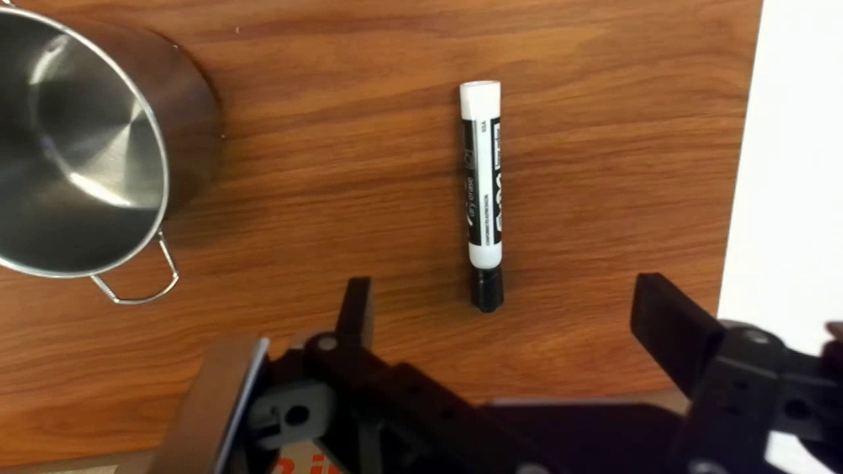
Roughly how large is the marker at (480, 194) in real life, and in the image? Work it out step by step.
Real size ~ 12.5 cm
Endpoints: (479, 81), (482, 311)
Apparent size = sqrt((482 - 479)**2 + (311 - 81)**2) = 230 px
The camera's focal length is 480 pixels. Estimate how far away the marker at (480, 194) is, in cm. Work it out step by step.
Distance = focal length * real size / apparent size = 480 * 12.5 / 230 = 26.1 cm
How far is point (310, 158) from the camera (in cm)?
24.6
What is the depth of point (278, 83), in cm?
23.2
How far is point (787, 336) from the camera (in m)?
0.307
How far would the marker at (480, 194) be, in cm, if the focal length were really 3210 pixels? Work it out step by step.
Distance = focal length * real size / apparent size = 3210 * 12.5 / 230 = 174.5 cm
